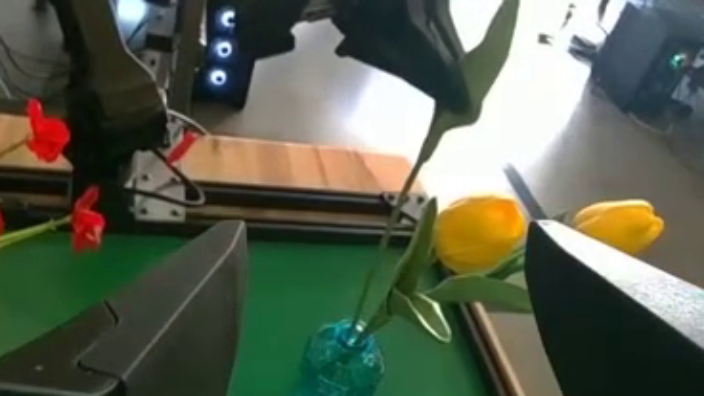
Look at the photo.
In camera coordinates, the surface at (511, 134) has a depth of 2.8 m.
The distance from the surface at (571, 165) to the surface at (412, 35) is 2.6 m.
Comparing how far the surface at (580, 41) and the surface at (504, 121) are from the camera, the farther is the surface at (580, 41).
Relative to the camera, the surface at (571, 165) sits at a depth of 2.8 m.
Measured point to point, the surface at (683, 211) and the surface at (613, 190) are 0.3 m apart.
The distance separating the surface at (580, 41) and the surface at (504, 121) is roughly 1.2 m.
